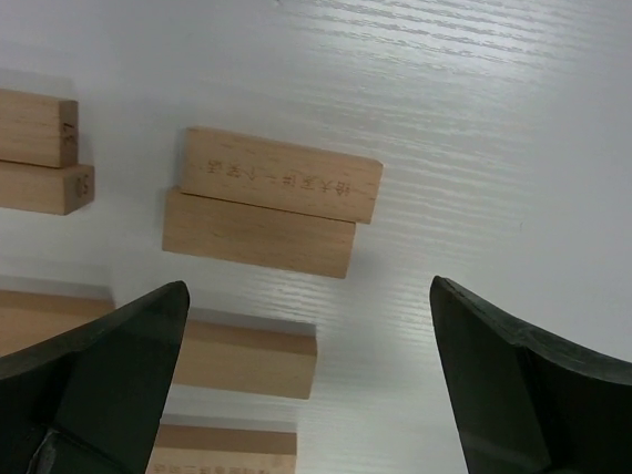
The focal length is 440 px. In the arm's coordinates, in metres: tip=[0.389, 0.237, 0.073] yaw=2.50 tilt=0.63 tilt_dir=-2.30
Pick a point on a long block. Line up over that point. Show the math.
Long block: at (192, 456)
Going straight down, the gripper lands at: (306, 260)
Offset right in the image ≈ -0.056 m
Offset up in the image ≈ -0.097 m
Image right, in the arm's axes = (cos(yaw), sin(yaw)) = (cos(2.50), sin(2.50)) = (-0.801, 0.598)
Image up, in the arm's axes = (-sin(yaw), cos(yaw)) = (-0.598, -0.801)
Move = offset right * image right + offset up * image up = -0.056 * (-0.801, 0.598) + (-0.097) * (-0.598, -0.801) = (0.103, 0.044) m
New position = tip + move = (0.389, 0.237) + (0.103, 0.044) = (0.492, 0.281) m
Length of the move = sqrt(0.103^2 + 0.044^2) = 0.112 m
Already lined up (within 0.02 m)? 0.112 >= 0.02, so no
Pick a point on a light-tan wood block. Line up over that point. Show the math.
Light-tan wood block: at (17, 126)
Going straight down, the gripper lands at: (306, 260)
Offset right in the image ≈ -0.103 m
Offset up in the image ≈ 0.056 m
Image right, in the arm's axes = (cos(yaw), sin(yaw)) = (cos(2.50), sin(2.50)) = (-0.801, 0.598)
Image up, in the arm's axes = (-sin(yaw), cos(yaw)) = (-0.598, -0.801)
Move = offset right * image right + offset up * image up = -0.103 * (-0.801, 0.598) + 0.056 * (-0.598, -0.801) = (0.049, -0.106) m
New position = tip + move = (0.389, 0.237) + (0.049, -0.106) = (0.438, 0.131) m
Length of the move = sqrt(0.049^2 + (-0.106)^2) = 0.117 m
Already lined up (within 0.02 m)? 0.117 >= 0.02, so no
